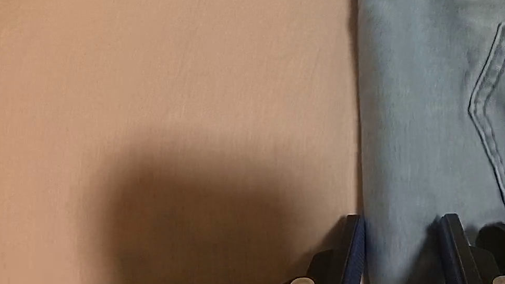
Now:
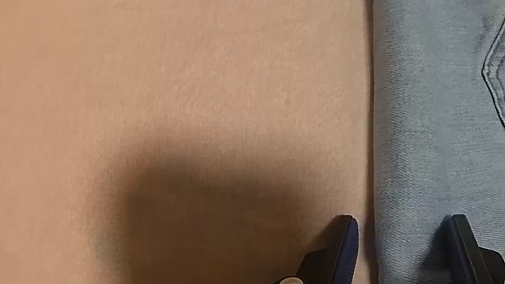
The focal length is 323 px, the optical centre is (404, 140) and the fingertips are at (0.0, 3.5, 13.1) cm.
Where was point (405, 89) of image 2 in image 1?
[394, 137]
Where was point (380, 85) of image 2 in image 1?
[367, 130]
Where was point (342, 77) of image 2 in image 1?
[330, 116]
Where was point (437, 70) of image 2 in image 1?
[423, 114]
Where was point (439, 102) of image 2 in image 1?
[426, 148]
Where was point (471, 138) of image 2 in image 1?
[460, 181]
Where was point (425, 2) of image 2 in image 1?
[410, 41]
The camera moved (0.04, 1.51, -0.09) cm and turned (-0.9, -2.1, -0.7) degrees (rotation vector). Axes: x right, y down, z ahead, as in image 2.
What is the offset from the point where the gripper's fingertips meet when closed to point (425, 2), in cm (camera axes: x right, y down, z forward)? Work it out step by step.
Match in image 1: (410, 41)
Lens distortion: too large to triangulate
Depth ~ 15.4 cm
Right of the camera ~ 1.1 cm
Down from the camera ~ -7.1 cm
Offset = (right, down, depth) - fingertips = (1.1, -7.1, 15.4) - (0.0, 3.5, 13.1) = (1.1, -10.6, 2.3) cm
Between the fingers? no
